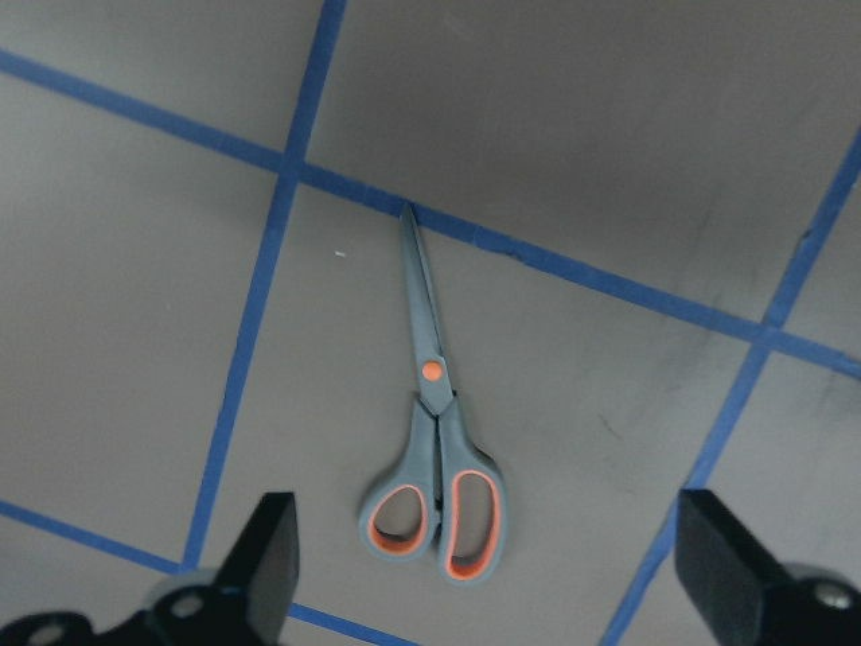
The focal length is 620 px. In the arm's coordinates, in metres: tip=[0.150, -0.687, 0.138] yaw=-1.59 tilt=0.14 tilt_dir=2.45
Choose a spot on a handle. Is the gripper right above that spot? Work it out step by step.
Handle: pixel (464, 460)
Where the gripper would land: (485, 380)
Offset right in the image ≈ -0.010 m
Offset up in the image ≈ -0.042 m
Image right, in the arm's axes = (cos(yaw), sin(yaw)) = (cos(-1.59), sin(-1.59)) = (-0.019, -1.000)
Image up, in the arm's axes = (-sin(yaw), cos(yaw)) = (1.000, -0.019)
Move = offset right * image right + offset up * image up = -0.010 * (-0.019, -1.000) + (-0.042) * (1.000, -0.019) = (-0.042, 0.011) m
Target = tip + move = (0.150, -0.687) + (-0.042, 0.011) = (0.108, -0.676) m
Length of the move = sqrt((-0.042)^2 + 0.011^2) = 0.043 m
Lined up (within 0.02 m)? 0.043 >= 0.02, so no
